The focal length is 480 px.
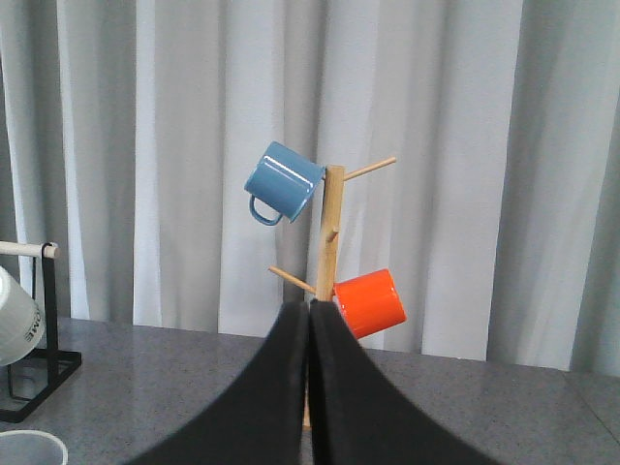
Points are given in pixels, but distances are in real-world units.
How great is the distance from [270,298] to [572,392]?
43.2 cm

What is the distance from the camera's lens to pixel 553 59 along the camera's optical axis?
62.6 centimetres

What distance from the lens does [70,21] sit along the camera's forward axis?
667 millimetres

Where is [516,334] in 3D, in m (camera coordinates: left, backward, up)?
(-0.309, -0.708, -0.167)

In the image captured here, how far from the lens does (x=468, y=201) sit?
2.160 feet

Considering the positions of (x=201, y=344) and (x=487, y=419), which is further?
(x=201, y=344)

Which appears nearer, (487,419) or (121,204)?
(487,419)

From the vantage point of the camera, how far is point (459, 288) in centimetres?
68.9

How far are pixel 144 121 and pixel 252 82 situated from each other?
163 millimetres

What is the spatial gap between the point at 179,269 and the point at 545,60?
0.597m

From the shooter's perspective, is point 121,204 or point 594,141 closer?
point 594,141

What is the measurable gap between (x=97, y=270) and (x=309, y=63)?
1.494ft

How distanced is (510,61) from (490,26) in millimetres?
51

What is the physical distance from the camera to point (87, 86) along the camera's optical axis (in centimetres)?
69.3

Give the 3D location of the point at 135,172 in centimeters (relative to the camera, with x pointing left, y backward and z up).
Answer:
(26.2, -73.2, 7.4)

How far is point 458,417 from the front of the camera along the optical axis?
22.60 inches

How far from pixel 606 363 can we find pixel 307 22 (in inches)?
25.81

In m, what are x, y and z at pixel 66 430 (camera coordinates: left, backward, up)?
(0.254, -0.508, -0.221)

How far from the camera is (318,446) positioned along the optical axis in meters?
0.086

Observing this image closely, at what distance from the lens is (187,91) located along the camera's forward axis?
69.0 centimetres

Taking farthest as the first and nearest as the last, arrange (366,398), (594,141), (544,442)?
(594,141)
(544,442)
(366,398)

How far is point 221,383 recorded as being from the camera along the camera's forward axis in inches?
24.10

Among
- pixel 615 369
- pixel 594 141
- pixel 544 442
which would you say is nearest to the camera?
pixel 544 442
